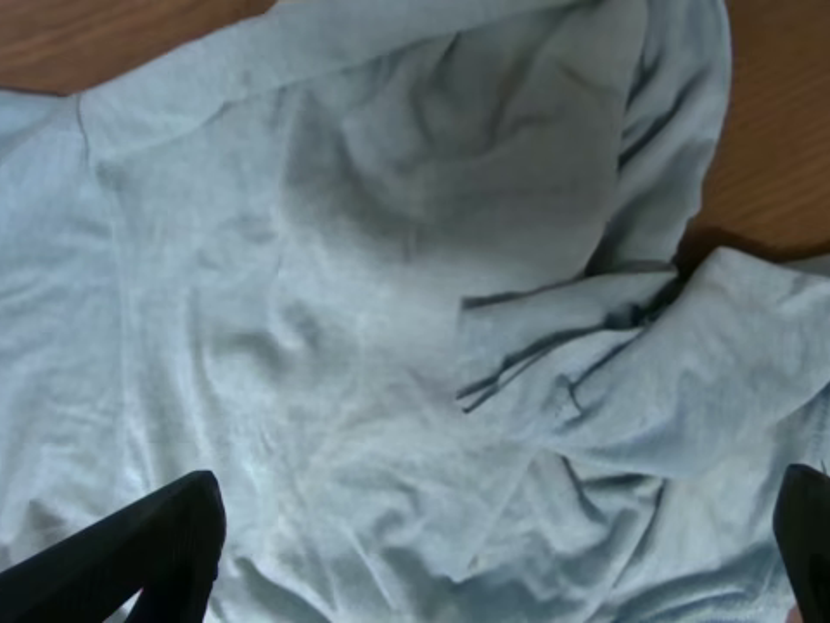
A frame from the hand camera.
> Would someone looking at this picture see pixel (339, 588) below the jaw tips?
yes
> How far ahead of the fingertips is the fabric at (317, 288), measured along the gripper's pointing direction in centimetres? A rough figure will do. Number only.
15
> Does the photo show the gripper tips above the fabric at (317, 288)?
no
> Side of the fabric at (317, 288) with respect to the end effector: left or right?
left
